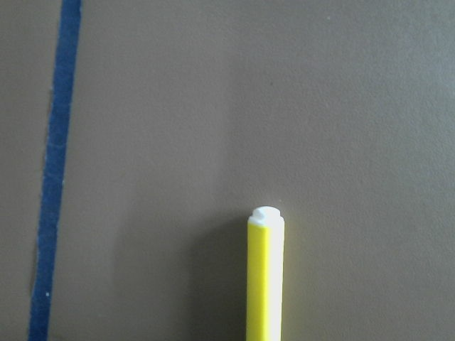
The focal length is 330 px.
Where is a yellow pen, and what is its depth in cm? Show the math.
Pixel: (264, 278)
Edges: (247, 273), (282, 274)
Apparent size = sqrt((282 - 247)^2 + (274 - 273)^2) = 35 px
True size: about 1.6 cm
Distance = focal length * true size / apparent size = 330 * 1.6 / 35 = 15.1 cm
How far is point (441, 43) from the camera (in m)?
0.146
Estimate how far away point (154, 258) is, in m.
0.158
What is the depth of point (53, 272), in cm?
16.0
